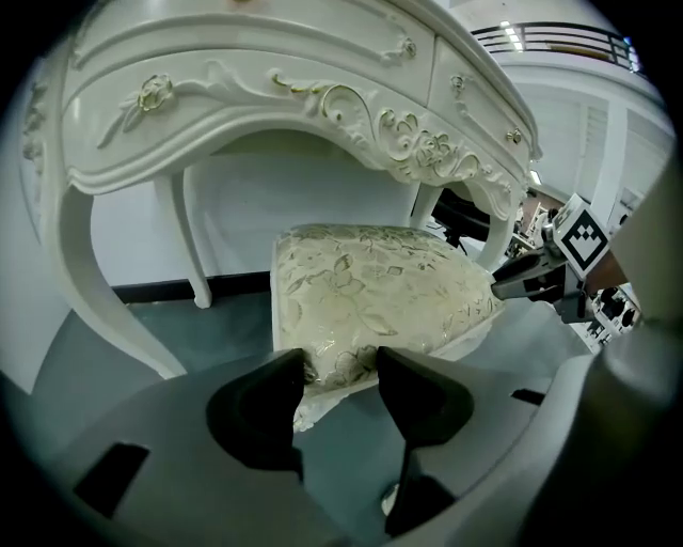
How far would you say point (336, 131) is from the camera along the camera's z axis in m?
0.115

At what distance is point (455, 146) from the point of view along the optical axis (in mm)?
156

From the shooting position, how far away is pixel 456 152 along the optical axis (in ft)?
0.528

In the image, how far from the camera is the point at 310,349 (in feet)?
0.315

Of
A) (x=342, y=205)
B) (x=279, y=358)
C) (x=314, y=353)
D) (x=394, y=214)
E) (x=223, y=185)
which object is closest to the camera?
(x=279, y=358)

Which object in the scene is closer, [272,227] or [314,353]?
[314,353]

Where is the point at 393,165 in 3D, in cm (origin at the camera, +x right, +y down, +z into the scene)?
(5.7, -11.3, 15.2)

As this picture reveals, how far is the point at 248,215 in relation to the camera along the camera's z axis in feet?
1.588

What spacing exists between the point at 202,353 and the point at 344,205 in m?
0.742

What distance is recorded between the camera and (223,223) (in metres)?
0.464

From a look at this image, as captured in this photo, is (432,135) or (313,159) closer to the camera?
(432,135)

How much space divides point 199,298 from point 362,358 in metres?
0.683

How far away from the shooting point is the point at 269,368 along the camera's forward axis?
6.3 cm

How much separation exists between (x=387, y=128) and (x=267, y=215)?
48.9 centimetres

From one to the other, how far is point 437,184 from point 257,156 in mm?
473

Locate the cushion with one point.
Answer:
(375, 287)

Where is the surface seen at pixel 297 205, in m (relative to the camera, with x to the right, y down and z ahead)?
(-0.149, -0.225, 0.532)

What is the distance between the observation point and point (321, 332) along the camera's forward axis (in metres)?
0.100
